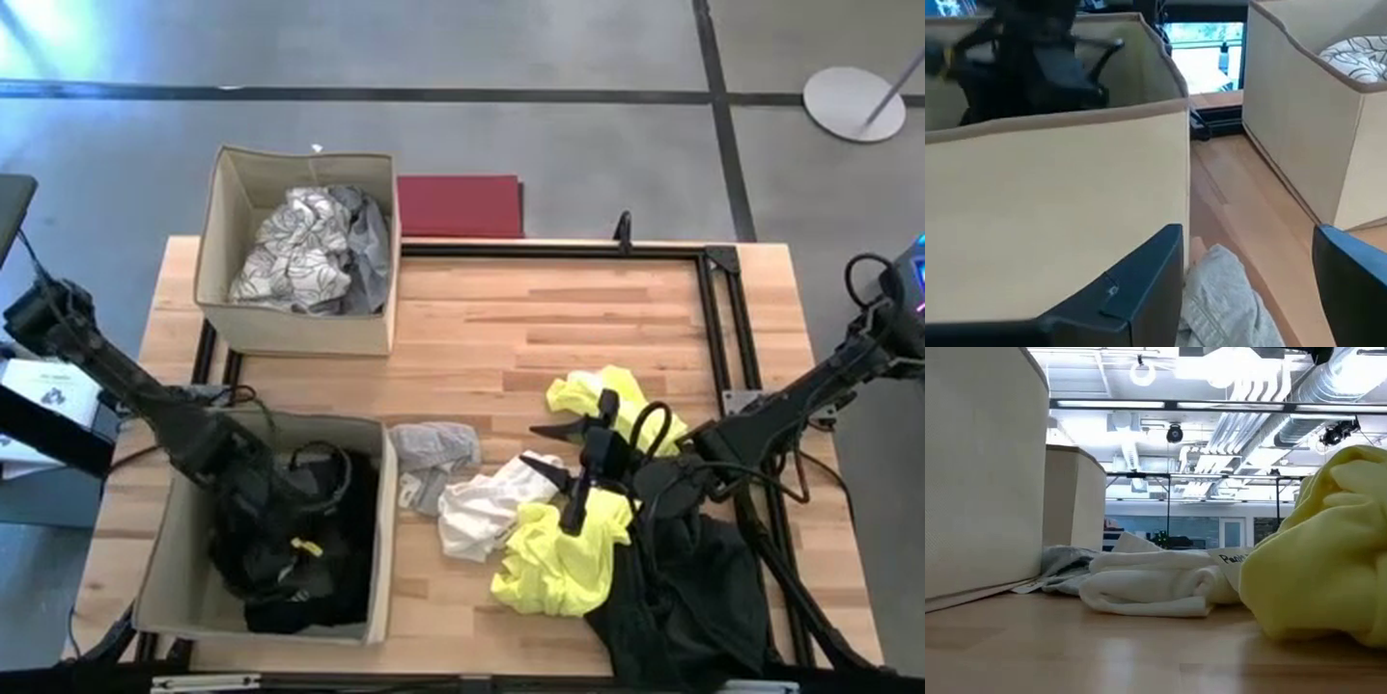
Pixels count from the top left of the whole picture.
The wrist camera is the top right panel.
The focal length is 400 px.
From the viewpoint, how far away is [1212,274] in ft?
1.25

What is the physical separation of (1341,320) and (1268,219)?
435 millimetres

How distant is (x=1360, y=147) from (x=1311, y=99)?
0.285ft

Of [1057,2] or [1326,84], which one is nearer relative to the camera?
[1057,2]

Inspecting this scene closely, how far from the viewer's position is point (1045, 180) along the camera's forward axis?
0.29m

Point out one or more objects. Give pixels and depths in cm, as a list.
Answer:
- grey garment (1229, 324): 34.7 cm

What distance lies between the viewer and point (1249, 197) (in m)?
0.54

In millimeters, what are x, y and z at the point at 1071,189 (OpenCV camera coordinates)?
(-60, 12, 303)

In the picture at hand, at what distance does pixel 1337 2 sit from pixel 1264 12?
178 millimetres

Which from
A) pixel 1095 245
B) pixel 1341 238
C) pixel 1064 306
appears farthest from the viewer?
pixel 1095 245

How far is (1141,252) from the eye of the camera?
0.09m

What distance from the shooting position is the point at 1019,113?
377mm

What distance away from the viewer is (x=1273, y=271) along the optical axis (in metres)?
0.43

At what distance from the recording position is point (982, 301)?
13.80 inches

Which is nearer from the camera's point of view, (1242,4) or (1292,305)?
(1292,305)

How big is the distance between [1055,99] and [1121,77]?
209mm

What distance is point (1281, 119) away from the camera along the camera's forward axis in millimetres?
534

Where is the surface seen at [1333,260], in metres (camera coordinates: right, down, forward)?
(0.041, 0.020, 0.086)
